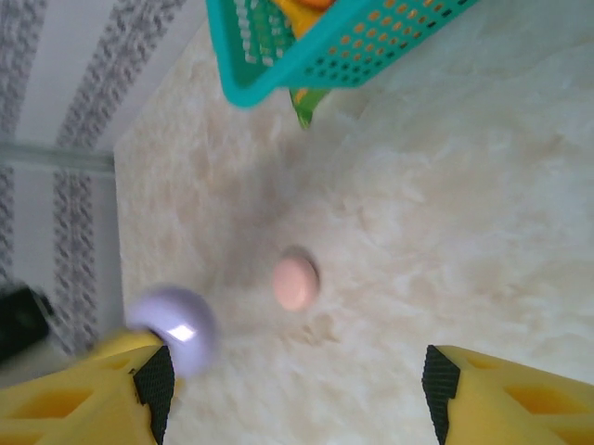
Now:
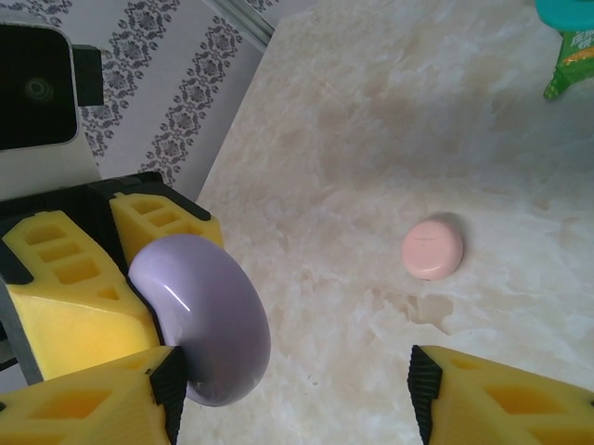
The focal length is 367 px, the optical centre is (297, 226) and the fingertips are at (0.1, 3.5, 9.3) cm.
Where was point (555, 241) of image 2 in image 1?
[360, 229]
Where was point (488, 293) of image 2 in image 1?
[345, 293]
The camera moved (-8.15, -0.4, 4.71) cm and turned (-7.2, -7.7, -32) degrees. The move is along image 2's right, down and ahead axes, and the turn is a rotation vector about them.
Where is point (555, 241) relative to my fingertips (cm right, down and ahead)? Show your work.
Same point in image 1: (360, 229)
Lens distortion: small
Without the rotation = (360, 229) rotated by (7.2, 7.7, 32) degrees = (411, 232)
Parallax in x = 411 − 555 = -144 px
Pixels from centre = 411 − 297 = 114 px
Depth = (focal length × move right − pixels from centre × move ahead) / parallax = (367 × (-8.15) − 114 × 4.71) / (-144) = (-2991.05 − 536.94) / (-144) = -3527.99 / (-144) = 24.5 cm
Right of the camera ≈ 17.5 cm
Down from the camera ≈ 1.0 cm
Offset = (right, down, depth) − fingertips = (17.5, 1.0, 24.5) − (0.1, 3.5, 9.3) = (17.4, -2.5, 15.2) cm
Would the fingertips close on that exact spot? no
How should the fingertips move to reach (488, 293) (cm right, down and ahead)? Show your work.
Same point in image 1: (345, 293)
Lens distortion: small
Without the rotation = (345, 293) rotated by (7.2, 7.7, 32) degrees = (362, 278)
Parallax in x = 362 − 488 = -126 px
Pixels from centre = 362 − 297 = 65 px
Depth = (focal length × move right − pixels from centre × move ahead) / parallax = (367 × (-8.15) − 65 × 4.71) / (-126) = (-2991.05 − 306.15) / (-126) = -3297.2 / (-126) = 26.2 cm
Right of the camera ≈ 13.8 cm
Down from the camera ≈ 4.8 cm
Offset = (right, down, depth) − fingertips = (13.8, 4.8, 26.2) − (0.1, 3.5, 9.3) = (13.7, 1.3, 16.9) cm
Would the fingertips close on that exact spot? no
